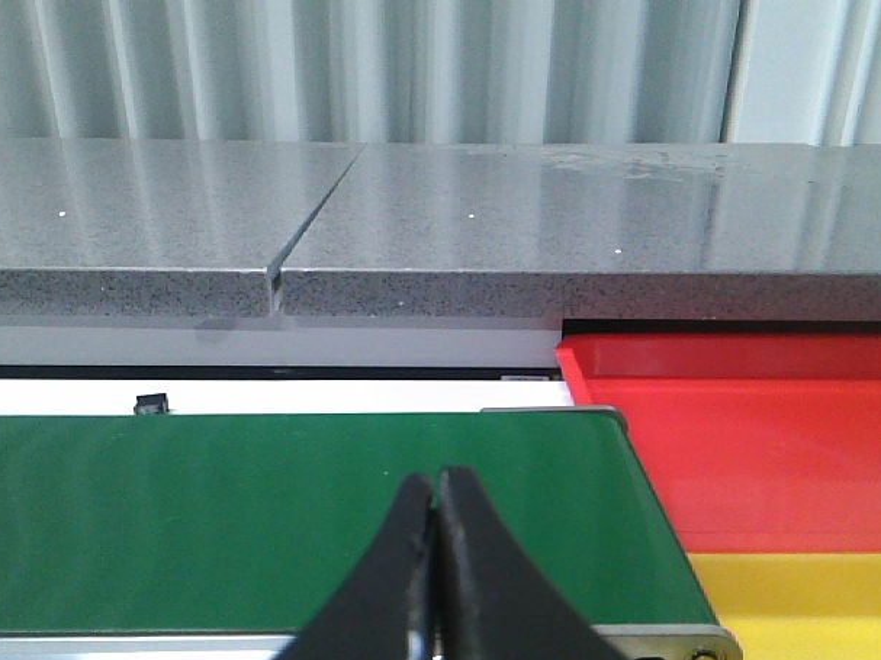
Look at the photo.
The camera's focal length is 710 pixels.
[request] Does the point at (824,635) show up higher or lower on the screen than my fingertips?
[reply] Lower.
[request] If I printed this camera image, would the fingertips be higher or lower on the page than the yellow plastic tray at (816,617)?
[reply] Higher.
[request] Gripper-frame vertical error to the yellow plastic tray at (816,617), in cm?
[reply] 17.5 down
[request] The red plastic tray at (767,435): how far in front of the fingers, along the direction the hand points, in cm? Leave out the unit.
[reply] 33.9
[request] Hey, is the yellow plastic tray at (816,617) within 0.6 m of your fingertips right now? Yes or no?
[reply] Yes.
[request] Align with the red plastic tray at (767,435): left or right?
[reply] right
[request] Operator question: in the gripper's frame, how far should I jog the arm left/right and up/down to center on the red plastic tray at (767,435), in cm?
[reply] 22.3 right / 16.8 down
